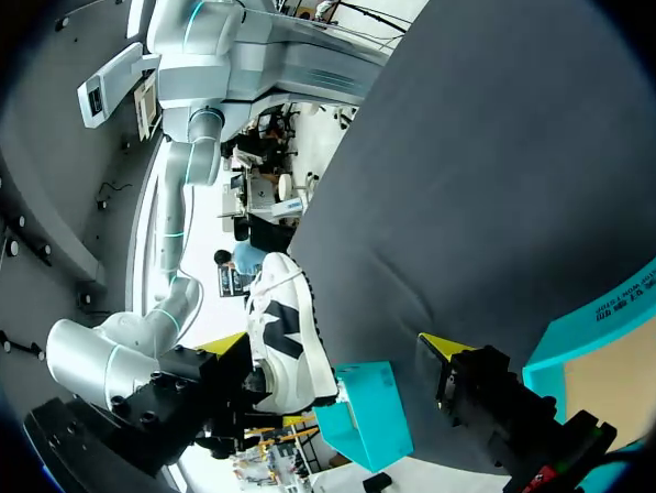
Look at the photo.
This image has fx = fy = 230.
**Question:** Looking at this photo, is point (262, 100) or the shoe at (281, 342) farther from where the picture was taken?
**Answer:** Point (262, 100) is more distant.

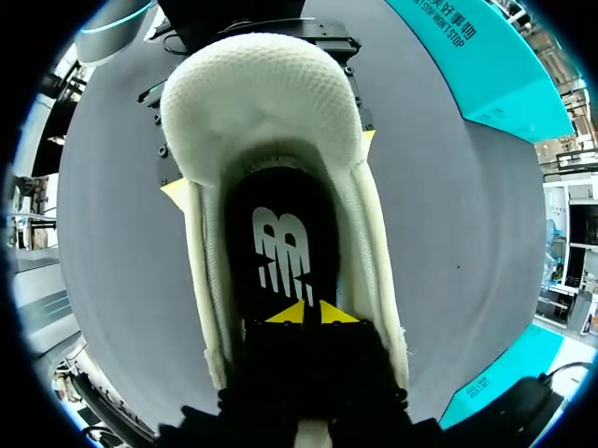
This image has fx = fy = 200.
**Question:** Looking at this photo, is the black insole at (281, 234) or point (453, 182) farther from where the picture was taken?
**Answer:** Point (453, 182) is more distant.

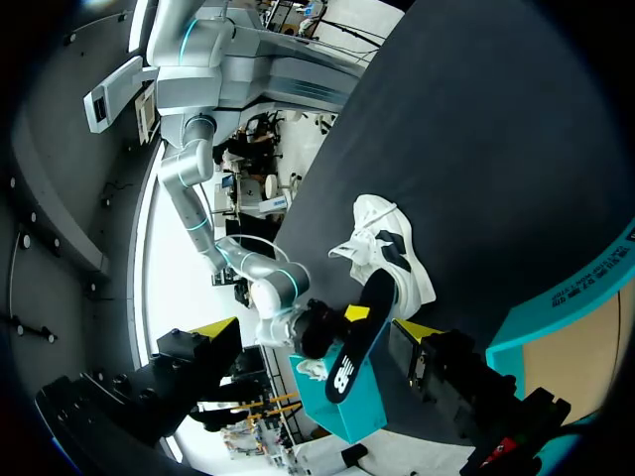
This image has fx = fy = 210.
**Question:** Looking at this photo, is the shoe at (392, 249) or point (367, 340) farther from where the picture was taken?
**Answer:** The shoe at (392, 249) is more distant.

